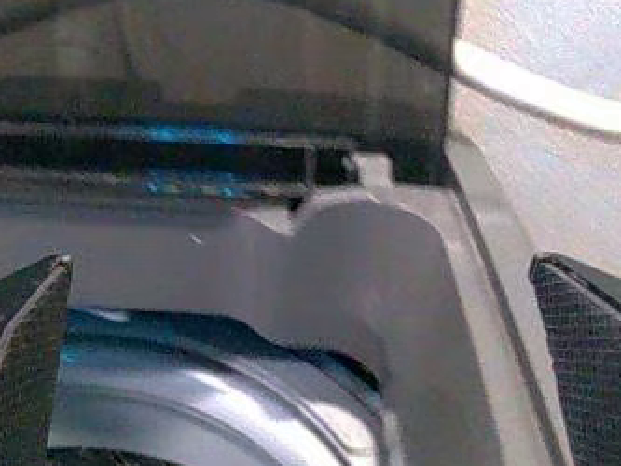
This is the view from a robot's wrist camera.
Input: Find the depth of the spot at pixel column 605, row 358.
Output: 9.8 cm
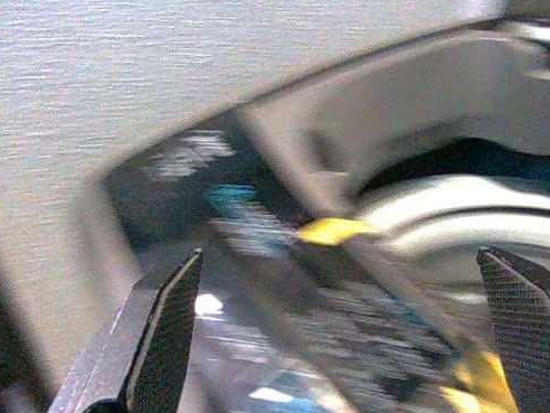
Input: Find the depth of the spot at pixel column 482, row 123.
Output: 37.3 cm
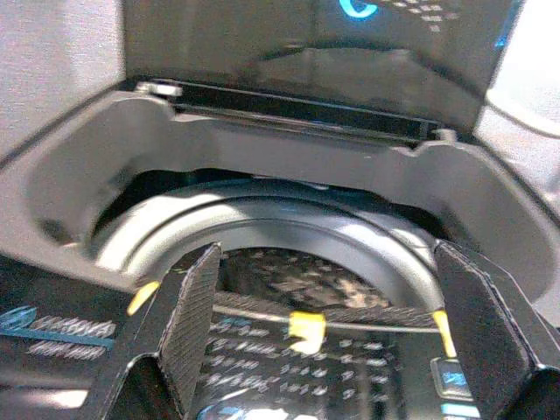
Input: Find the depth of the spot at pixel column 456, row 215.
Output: 40.4 cm
